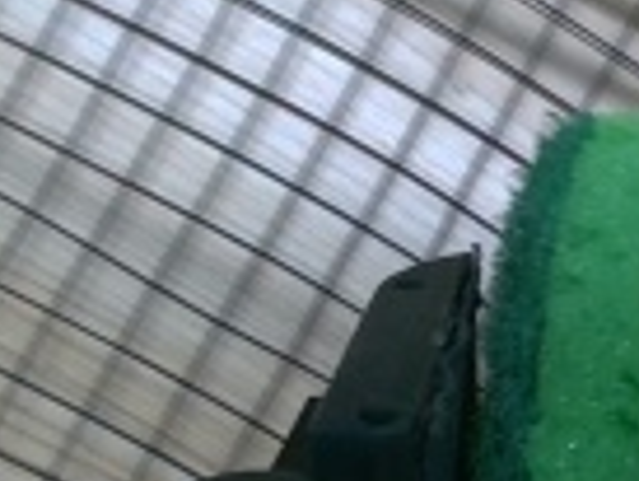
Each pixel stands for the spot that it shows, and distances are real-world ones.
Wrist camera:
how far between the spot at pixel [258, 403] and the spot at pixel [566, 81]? It's about 79 millimetres.
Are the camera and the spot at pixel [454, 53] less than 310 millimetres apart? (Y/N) Y
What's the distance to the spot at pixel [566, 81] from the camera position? It's roughly 179 millimetres from the lens.
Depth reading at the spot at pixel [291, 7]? Roughly 190 millimetres from the viewpoint.
